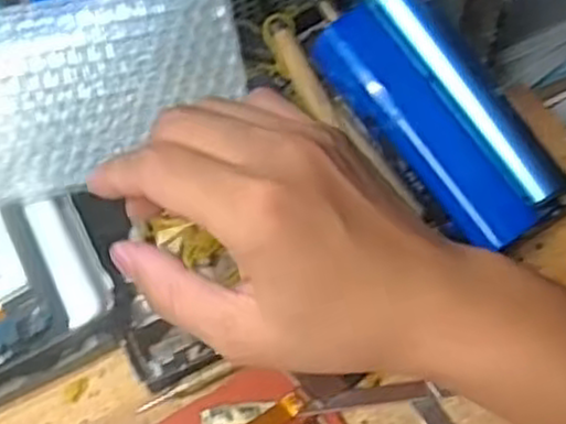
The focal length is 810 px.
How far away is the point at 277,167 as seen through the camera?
0.913ft

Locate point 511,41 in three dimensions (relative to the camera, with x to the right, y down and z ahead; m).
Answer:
(0.150, -0.111, 0.549)

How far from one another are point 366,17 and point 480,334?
0.566ft

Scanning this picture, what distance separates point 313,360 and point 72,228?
0.16m

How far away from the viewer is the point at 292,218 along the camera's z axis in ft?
0.90

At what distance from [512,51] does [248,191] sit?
0.33m

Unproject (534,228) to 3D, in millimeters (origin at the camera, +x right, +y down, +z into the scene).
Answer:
(120, 8, 389)

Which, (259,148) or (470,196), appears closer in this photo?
(259,148)

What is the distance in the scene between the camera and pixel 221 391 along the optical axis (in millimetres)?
379

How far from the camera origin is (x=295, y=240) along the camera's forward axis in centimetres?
27.4

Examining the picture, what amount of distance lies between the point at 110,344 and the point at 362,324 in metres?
0.16

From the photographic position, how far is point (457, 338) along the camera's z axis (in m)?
0.29

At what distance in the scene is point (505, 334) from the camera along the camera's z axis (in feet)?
0.95

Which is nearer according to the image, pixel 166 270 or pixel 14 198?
pixel 166 270

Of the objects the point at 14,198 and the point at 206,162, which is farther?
the point at 14,198

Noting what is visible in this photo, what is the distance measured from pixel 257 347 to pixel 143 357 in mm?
113

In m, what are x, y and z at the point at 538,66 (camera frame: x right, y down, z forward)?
(0.170, -0.095, 0.553)

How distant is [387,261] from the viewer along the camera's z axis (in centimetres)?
28.9

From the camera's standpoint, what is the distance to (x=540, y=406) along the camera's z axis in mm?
292

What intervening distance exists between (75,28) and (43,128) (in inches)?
1.93

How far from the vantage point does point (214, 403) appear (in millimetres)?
375
